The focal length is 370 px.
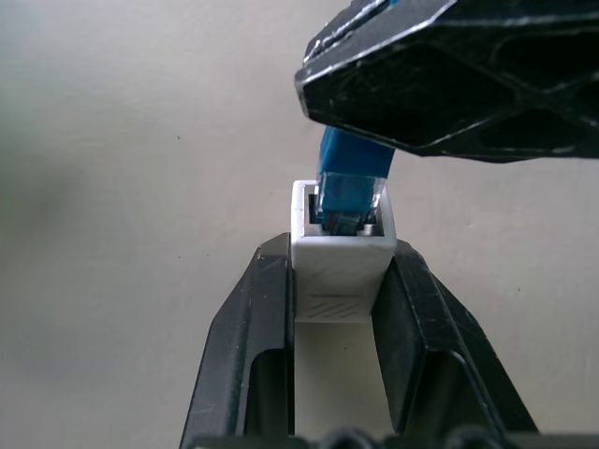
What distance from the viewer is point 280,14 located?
14.6 centimetres

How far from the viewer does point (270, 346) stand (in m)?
0.061

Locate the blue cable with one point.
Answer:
(350, 176)

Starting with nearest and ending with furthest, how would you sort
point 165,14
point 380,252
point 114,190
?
point 380,252, point 114,190, point 165,14

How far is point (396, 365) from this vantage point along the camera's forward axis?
7.0 centimetres

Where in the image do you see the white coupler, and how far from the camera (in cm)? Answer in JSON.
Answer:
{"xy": [340, 272], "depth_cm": 7.9}

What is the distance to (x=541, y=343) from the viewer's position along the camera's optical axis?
0.345 ft

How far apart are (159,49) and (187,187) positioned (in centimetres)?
5.8

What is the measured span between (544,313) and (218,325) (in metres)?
0.098

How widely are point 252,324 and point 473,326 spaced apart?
39 mm

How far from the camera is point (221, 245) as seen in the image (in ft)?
0.350

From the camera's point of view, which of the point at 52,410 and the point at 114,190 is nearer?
the point at 52,410

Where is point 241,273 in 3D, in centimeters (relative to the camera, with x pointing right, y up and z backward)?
(-1.6, -1.3, -10.4)

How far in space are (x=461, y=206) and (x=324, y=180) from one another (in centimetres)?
7.1

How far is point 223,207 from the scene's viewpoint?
0.112 meters

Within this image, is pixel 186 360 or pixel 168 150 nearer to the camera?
pixel 186 360

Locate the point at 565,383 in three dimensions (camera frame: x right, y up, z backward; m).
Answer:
(0.074, -0.044, -0.101)

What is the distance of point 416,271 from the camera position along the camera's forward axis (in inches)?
2.95

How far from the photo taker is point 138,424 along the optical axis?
8.7 cm
